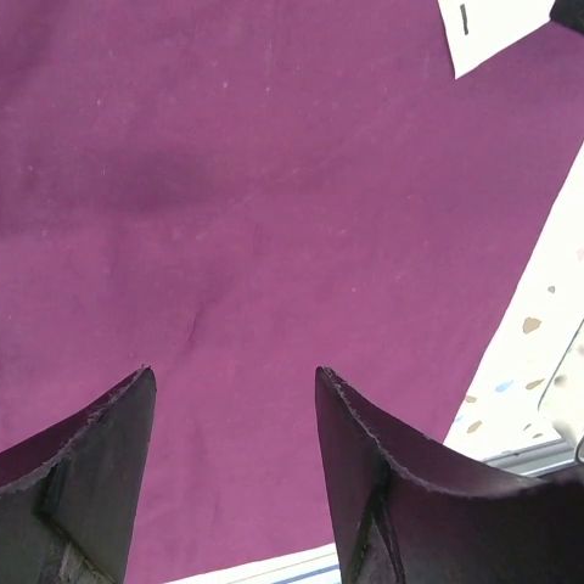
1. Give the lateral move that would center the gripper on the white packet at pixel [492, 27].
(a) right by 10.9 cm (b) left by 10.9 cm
a
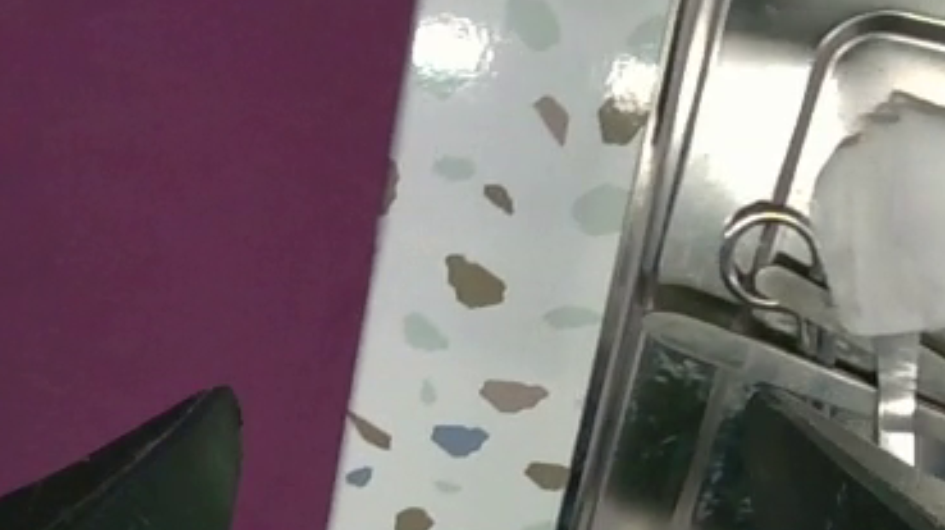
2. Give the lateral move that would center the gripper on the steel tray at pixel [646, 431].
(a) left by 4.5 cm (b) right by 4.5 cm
b
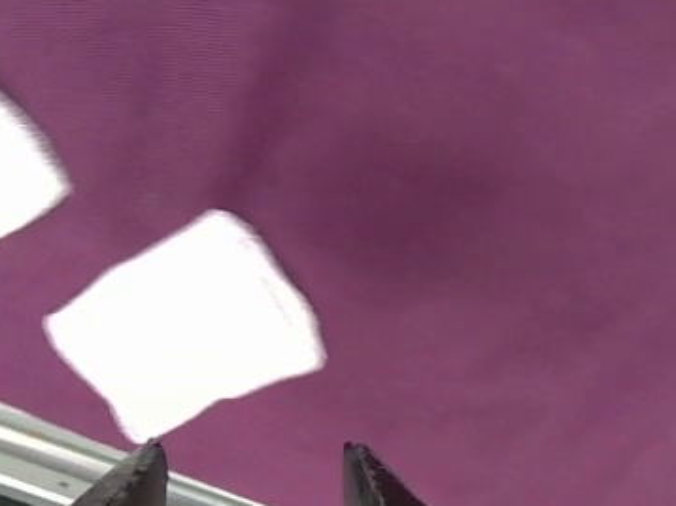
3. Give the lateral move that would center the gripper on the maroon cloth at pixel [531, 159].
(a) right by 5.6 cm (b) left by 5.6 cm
a
